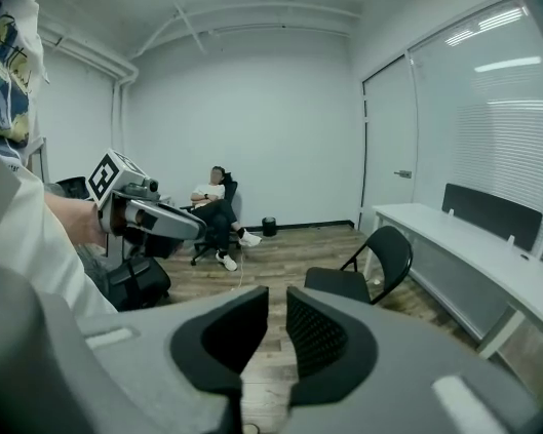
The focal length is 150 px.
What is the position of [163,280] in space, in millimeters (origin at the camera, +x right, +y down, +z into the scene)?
(-704, 421, 865)

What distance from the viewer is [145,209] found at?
164 millimetres

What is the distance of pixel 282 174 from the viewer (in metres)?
2.280

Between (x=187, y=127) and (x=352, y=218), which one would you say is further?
(x=352, y=218)

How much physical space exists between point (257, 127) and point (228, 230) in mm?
1541

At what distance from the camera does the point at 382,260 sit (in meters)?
0.690

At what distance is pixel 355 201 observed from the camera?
93.49 inches

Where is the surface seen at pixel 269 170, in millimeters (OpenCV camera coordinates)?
(-33, -695, 2264)

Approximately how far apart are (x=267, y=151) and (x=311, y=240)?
1.473m

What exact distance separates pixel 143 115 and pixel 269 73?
2252 millimetres

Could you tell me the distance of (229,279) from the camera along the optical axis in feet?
5.018

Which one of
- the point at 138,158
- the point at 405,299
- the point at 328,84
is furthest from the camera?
the point at 138,158

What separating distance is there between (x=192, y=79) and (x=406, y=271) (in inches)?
129.28

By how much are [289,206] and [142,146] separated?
2.794 metres

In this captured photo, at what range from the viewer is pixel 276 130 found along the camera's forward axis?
6.808ft

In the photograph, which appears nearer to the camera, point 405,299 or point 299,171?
point 405,299

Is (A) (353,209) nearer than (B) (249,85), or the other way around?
(B) (249,85)

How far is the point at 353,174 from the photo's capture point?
225.2 centimetres

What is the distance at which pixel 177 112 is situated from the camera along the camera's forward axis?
1.957m

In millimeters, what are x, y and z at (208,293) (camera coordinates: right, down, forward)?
(-589, 727, 1330)

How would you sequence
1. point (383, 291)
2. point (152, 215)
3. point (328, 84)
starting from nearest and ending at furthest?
point (152, 215) < point (383, 291) < point (328, 84)

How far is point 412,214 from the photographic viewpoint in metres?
0.917

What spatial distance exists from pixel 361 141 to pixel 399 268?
2.161 m
